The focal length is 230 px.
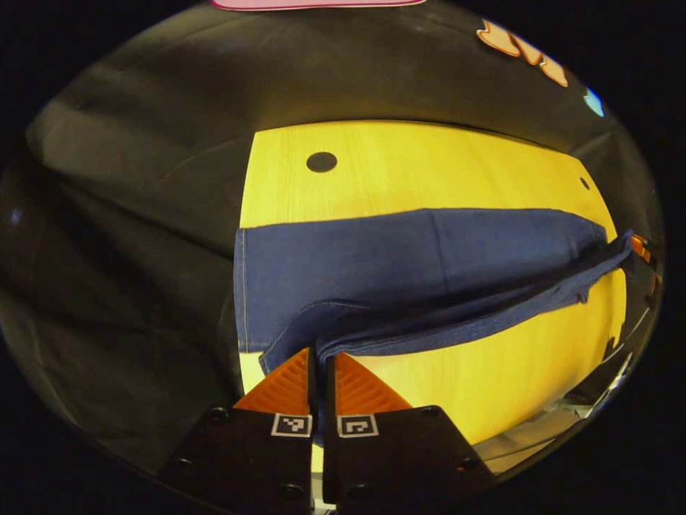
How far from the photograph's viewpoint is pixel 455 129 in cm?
42.1

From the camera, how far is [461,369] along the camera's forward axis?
0.261 meters

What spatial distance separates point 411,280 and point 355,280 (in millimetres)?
79

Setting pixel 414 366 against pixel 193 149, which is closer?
pixel 414 366

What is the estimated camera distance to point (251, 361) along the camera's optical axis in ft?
0.882

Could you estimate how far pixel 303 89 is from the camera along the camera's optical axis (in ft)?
0.990

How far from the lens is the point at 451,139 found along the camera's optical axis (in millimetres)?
412

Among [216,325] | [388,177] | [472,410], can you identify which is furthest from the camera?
[216,325]

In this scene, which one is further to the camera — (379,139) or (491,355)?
(379,139)

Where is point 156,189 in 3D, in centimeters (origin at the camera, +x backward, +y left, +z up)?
(-40.5, 45.7, 19.9)

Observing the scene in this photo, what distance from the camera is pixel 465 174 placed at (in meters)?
0.382

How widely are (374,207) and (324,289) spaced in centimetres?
16.9

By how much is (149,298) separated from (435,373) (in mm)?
682

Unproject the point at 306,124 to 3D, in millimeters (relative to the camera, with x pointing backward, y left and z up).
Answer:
(-429, 75, 341)

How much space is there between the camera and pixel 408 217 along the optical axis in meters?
0.339

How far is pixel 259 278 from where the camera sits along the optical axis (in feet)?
0.996

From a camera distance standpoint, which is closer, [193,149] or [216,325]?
[193,149]

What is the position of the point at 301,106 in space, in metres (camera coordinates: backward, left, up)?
(-0.354, 0.074, 0.340)

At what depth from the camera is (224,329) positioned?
76.0 centimetres

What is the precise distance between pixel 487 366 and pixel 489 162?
0.455 metres

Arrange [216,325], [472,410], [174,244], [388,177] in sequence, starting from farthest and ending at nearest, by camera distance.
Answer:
[216,325], [174,244], [388,177], [472,410]

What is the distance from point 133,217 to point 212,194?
0.799 ft

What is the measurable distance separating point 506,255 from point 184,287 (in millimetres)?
839
